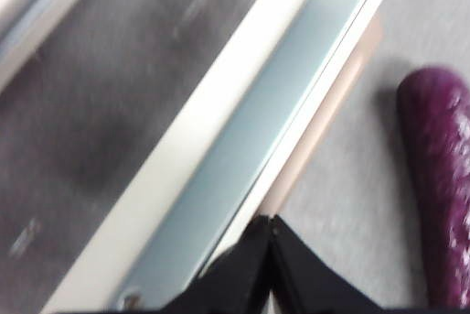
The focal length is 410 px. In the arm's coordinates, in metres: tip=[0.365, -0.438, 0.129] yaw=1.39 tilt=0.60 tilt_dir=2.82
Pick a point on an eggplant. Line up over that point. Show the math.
Eggplant: pixel (445, 182)
Where the gripper would land: (252, 245)
Offset right in the image ≈ 0.101 m
Offset up in the image ≈ 0.032 m
Image right, in the arm's axes = (cos(yaw), sin(yaw)) = (cos(1.39), sin(1.39)) = (0.180, 0.984)
Image up, in the arm's axes = (-sin(yaw), cos(yaw)) = (-0.984, 0.180)
Move = offset right × image right + offset up × image up = 0.101 × (0.180, 0.984) + 0.032 × (-0.984, 0.180) = (-0.013, 0.105) m
Target = tip + move = (0.365, -0.438) + (-0.013, 0.105) = (0.352, -0.333) m
Length of the move = √((-0.013)² + 0.105²) = 0.106 m
Lined up before moving (within 0.02 m)? 0.106 ≥ 0.02, so no
